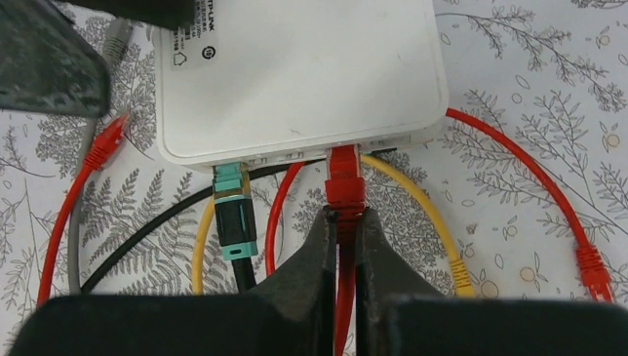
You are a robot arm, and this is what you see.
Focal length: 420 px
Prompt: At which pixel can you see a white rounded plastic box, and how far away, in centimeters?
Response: x=297, y=51, 14.3 cm

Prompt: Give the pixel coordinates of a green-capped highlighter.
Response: I can't find the green-capped highlighter in this picture.

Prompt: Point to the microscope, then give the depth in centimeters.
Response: I can't see the microscope here.

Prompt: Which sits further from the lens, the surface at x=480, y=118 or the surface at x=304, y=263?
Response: the surface at x=480, y=118

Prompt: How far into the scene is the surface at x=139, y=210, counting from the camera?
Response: 28.9 cm

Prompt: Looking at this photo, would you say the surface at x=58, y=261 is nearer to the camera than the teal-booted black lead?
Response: no

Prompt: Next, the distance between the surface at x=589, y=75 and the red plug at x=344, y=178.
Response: 20.2 cm

